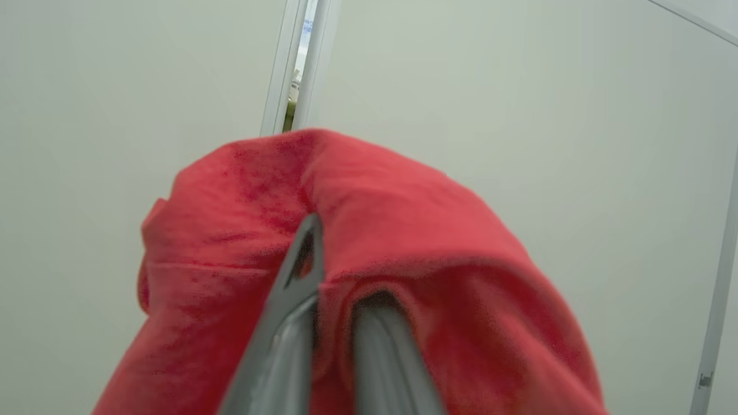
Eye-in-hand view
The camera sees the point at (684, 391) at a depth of 1038 mm.
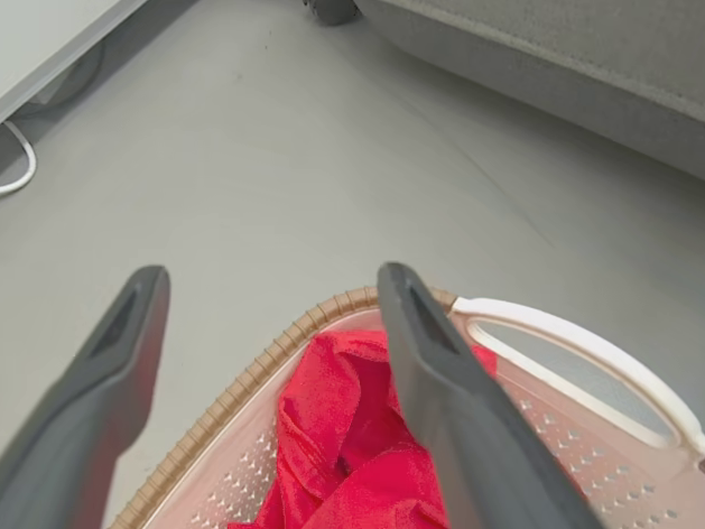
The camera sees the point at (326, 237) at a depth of 488 mm.
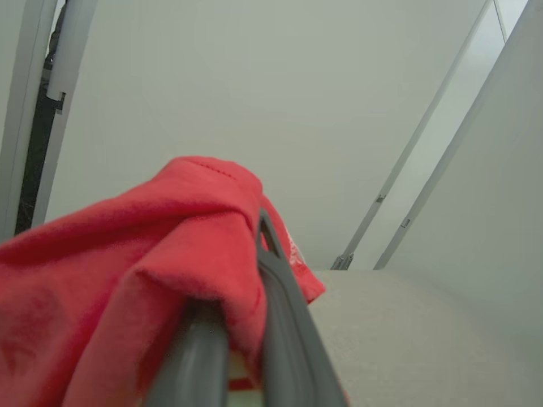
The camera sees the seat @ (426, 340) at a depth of 449 mm.
